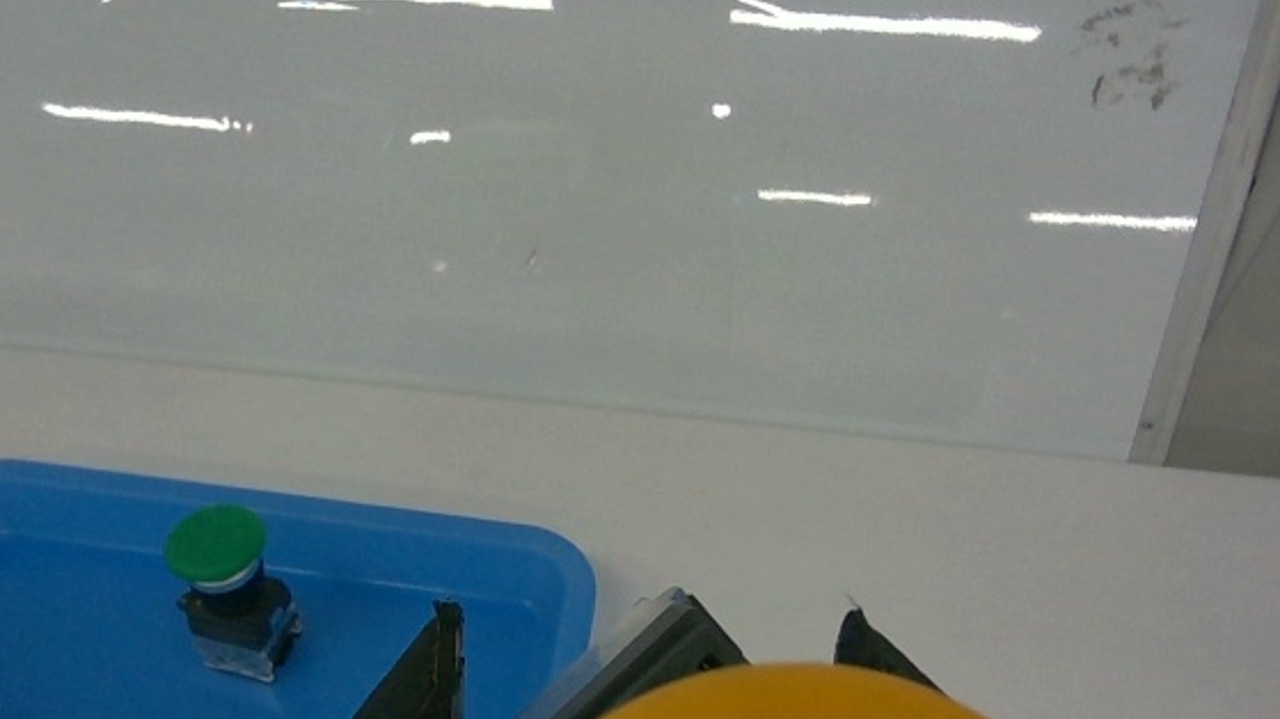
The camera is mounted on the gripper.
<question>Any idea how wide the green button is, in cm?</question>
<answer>3.7 cm.</answer>
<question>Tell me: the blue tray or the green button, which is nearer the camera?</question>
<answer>The green button.</answer>
